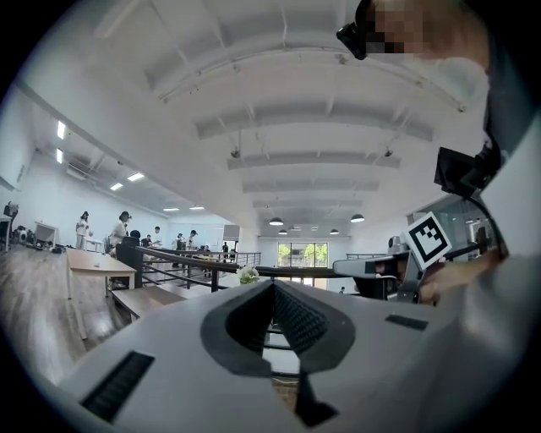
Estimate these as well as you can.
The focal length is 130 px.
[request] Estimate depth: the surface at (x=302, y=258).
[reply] 608 cm
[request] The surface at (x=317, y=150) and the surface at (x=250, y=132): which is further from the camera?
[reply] The surface at (x=317, y=150)
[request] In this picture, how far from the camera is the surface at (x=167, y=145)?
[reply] 175 cm
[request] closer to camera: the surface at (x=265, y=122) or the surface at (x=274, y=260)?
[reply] The surface at (x=265, y=122)
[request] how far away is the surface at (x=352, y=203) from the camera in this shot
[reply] 556 cm
